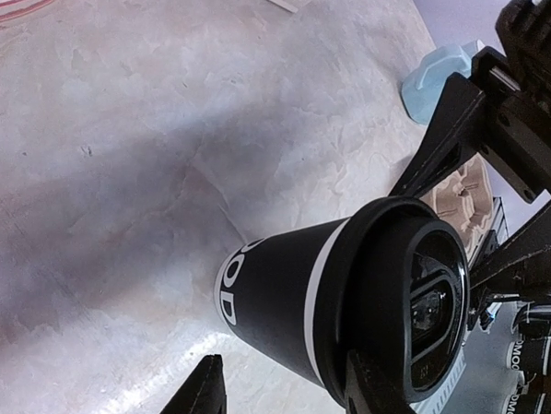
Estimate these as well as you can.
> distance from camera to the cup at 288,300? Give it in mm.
112 millimetres
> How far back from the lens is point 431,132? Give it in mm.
144 millimetres
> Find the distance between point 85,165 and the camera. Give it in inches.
6.0 inches
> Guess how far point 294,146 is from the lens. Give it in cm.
24.0 centimetres
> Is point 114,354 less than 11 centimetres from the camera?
no
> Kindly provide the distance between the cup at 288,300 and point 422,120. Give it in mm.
323 millimetres
